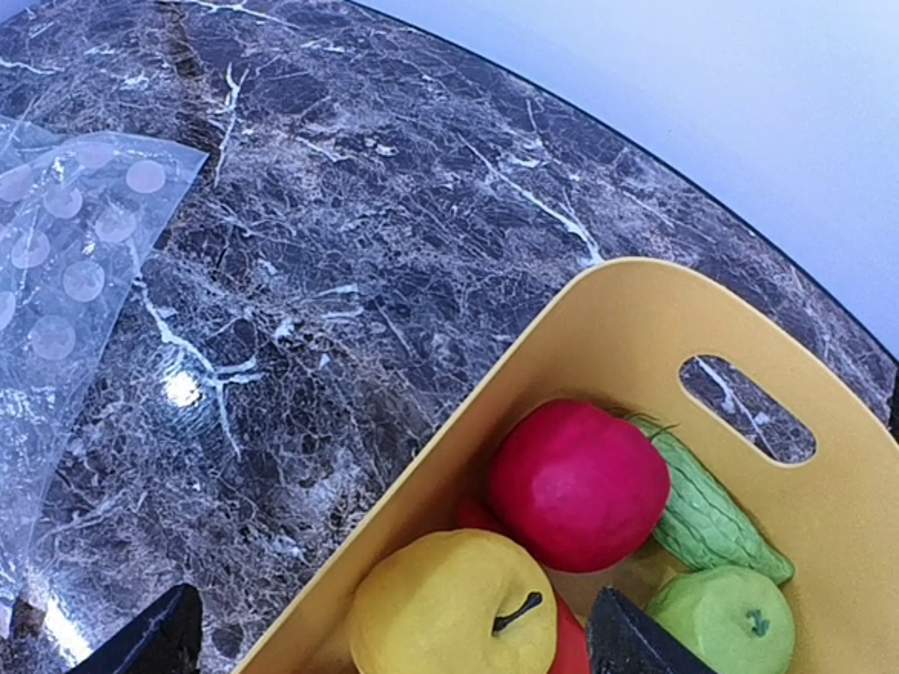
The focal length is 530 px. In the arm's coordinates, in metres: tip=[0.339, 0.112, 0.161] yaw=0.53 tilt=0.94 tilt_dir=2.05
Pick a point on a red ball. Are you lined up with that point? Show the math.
Red ball: at (580, 482)
Where the gripper would land if lowered vertically: (379, 619)
Error right in the picture ≈ 0.075 m
Error up in the picture ≈ 0.047 m
Picture right, in the arm's axes = (cos(yaw), sin(yaw)) = (cos(0.53), sin(0.53)) = (0.863, 0.506)
Picture up, in the arm's axes = (-sin(yaw), cos(yaw)) = (-0.506, 0.863)
Move = error right × picture right + error up × picture up = 0.075 × (0.863, 0.506) + 0.047 × (-0.506, 0.863) = (0.041, 0.079) m
Goal = tip + move = (0.339, 0.112) + (0.041, 0.079) = (0.380, 0.191) m
Length of the move = √(0.041² + 0.079²) = 0.089 m
Lined up (within 0.02 m)? 0.089 ≥ 0.02, so no
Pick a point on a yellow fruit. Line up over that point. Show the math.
Yellow fruit: at (427, 645)
Where the gripper would land if lowered vertically: (379, 619)
Error right in the picture ≈ 0.015 m
Error up in the picture ≈ -0.009 m
Picture right, in the arm's axes = (cos(yaw), sin(yaw)) = (cos(0.53), sin(0.53)) = (0.863, 0.506)
Picture up, in the arm's axes = (-sin(yaw), cos(yaw)) = (-0.506, 0.863)
Move = error right × picture right + error up × picture up = 0.015 × (0.863, 0.506) + (-0.009) × (-0.506, 0.863) = (0.017, 0.000) m
Goal = tip + move = (0.339, 0.112) + (0.017, 0.000) = (0.356, 0.112) m
Length of the move = √(0.017² + 0.000²) = 0.017 m
Lined up before moving (within 0.02 m)? 0.017 < 0.02, so yes
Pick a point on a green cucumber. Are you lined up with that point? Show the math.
Green cucumber: at (703, 528)
Where the gripper would land if lowered vertically: (379, 619)
Error right in the picture ≈ 0.156 m
Error up in the picture ≈ 0.028 m
Picture right, in the arm's axes = (cos(yaw), sin(yaw)) = (cos(0.53), sin(0.53)) = (0.863, 0.506)
Picture up, in the arm's axes = (-sin(yaw), cos(yaw)) = (-0.506, 0.863)
Move = error right × picture right + error up × picture up = 0.156 × (0.863, 0.506) + 0.028 × (-0.506, 0.863) = (0.120, 0.103) m
Goal = tip + move = (0.339, 0.112) + (0.120, 0.103) = (0.459, 0.215) m
Length of the move = √(0.120² + 0.103²) = 0.158 m
Lined up (within 0.02 m)? 0.158 ≥ 0.02, so no
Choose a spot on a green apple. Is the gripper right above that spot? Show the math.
Green apple: at (726, 613)
Where the gripper would land if lowered vertically: (379, 619)
Error right in the picture ≈ 0.141 m
Error up in the picture ≈ -0.012 m
Picture right, in the arm's axes = (cos(yaw), sin(yaw)) = (cos(0.53), sin(0.53)) = (0.863, 0.506)
Picture up, in the arm's axes = (-sin(yaw), cos(yaw)) = (-0.506, 0.863)
Move = error right × picture right + error up × picture up = 0.141 × (0.863, 0.506) + (-0.012) × (-0.506, 0.863) = (0.128, 0.061) m
Goal = tip + move = (0.339, 0.112) + (0.128, 0.061) = (0.467, 0.173) m
Length of the move = √(0.128² + 0.061²) = 0.142 m
Lined up (within 0.02 m)? 0.142 ≥ 0.02, so no
